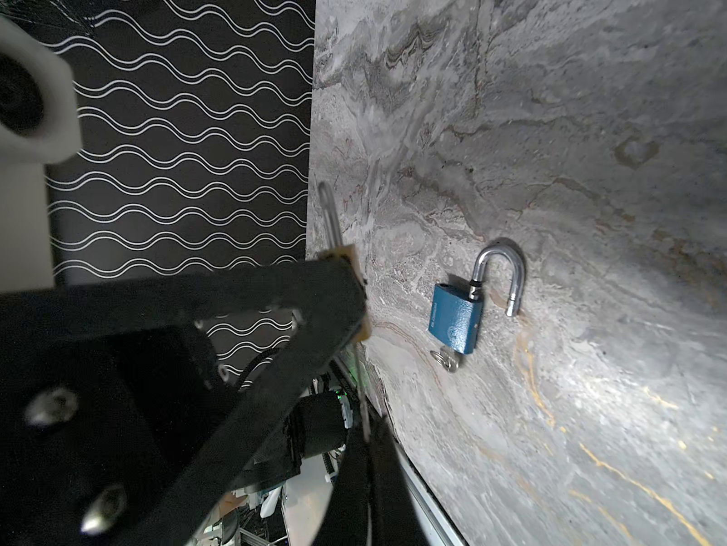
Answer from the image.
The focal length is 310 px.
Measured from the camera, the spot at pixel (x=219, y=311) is 0.07 m away.
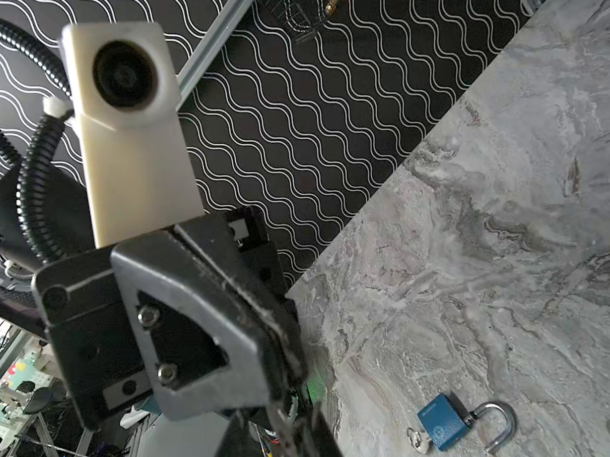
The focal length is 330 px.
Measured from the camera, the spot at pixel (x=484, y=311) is 0.38 m away.
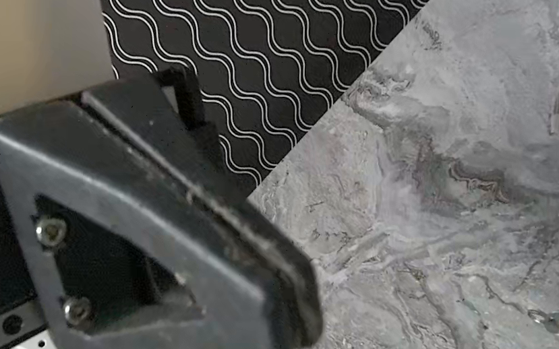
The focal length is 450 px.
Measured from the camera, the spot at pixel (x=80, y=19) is 0.12 m away.
